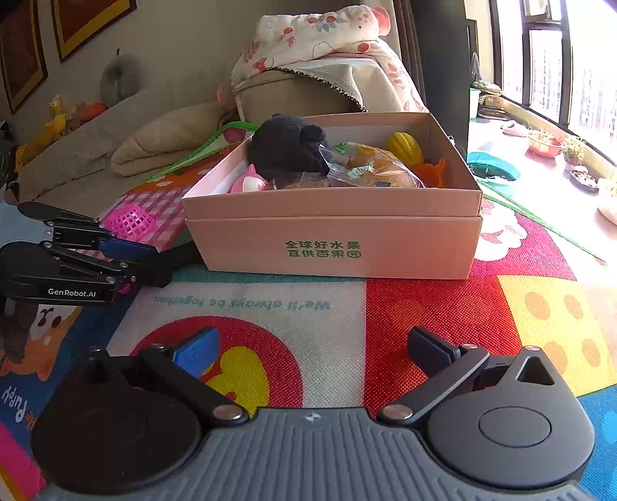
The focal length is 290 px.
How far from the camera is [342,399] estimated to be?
13.3 centimetres

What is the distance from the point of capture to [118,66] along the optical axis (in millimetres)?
965

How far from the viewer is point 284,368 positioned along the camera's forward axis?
152 mm

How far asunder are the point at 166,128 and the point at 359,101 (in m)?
0.579

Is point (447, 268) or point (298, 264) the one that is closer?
point (447, 268)

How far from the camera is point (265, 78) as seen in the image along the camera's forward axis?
399 millimetres

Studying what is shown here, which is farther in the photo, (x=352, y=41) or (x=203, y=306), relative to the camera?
(x=352, y=41)

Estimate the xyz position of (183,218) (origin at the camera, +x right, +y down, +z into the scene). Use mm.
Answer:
(-151, -48, 311)

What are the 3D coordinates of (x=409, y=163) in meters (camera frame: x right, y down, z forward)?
(0.093, -0.092, 0.254)

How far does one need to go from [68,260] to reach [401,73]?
21.99 inches

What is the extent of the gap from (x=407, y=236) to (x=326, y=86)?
12.97 inches

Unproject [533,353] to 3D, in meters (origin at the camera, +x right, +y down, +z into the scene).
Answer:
(0.073, 0.031, 0.071)

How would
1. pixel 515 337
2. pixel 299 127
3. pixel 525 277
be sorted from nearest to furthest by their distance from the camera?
pixel 515 337 < pixel 525 277 < pixel 299 127

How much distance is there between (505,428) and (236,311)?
17.4 centimetres

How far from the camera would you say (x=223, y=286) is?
21.1 centimetres

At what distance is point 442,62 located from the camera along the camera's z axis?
2.297ft

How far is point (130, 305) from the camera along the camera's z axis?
0.210 metres

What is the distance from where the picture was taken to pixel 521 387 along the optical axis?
0.056m

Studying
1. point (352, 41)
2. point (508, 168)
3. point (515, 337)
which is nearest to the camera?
point (515, 337)

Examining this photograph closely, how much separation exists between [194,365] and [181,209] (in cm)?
28.0

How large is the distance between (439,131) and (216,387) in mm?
271

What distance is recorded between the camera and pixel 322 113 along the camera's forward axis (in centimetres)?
41.2

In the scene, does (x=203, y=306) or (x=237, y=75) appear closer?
(x=203, y=306)
